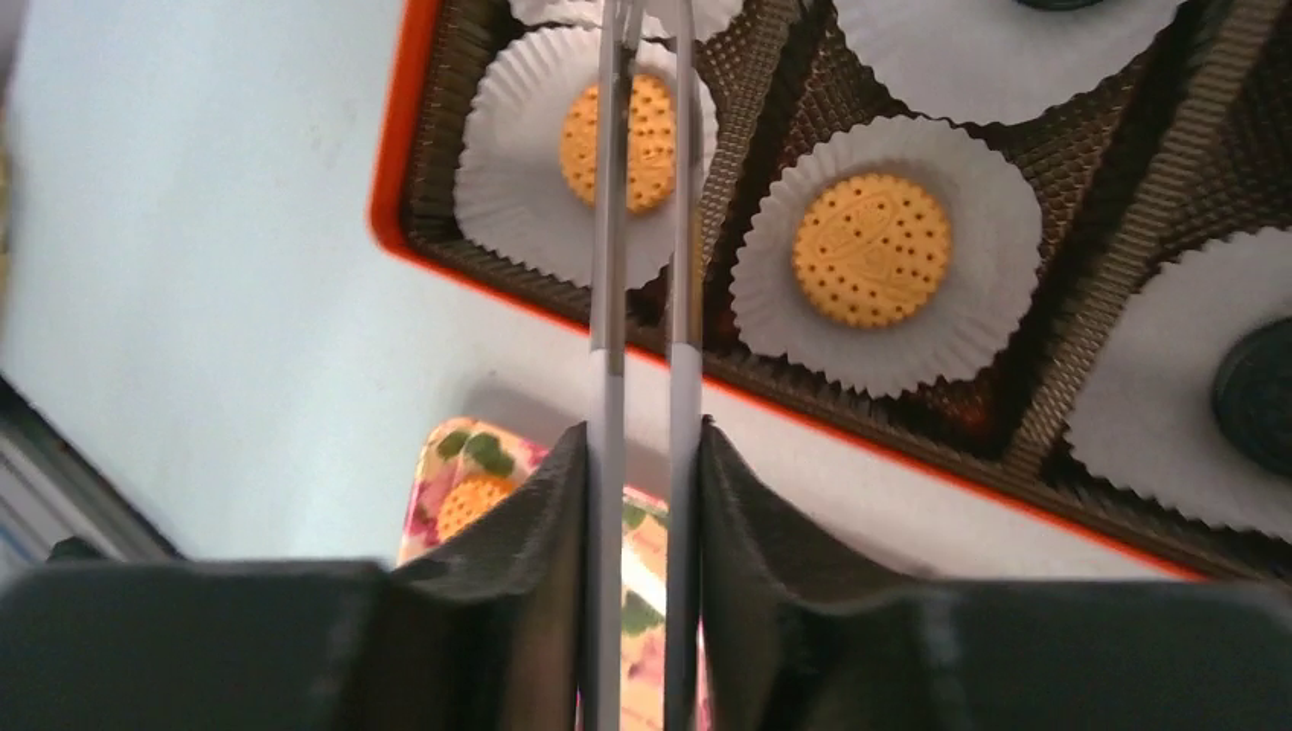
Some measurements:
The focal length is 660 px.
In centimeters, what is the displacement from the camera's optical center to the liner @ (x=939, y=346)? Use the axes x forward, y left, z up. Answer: (20.3, -8.9, 0.6)
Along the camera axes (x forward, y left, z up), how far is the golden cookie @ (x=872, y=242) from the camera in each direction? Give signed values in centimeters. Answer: (20.5, -6.9, 3.8)
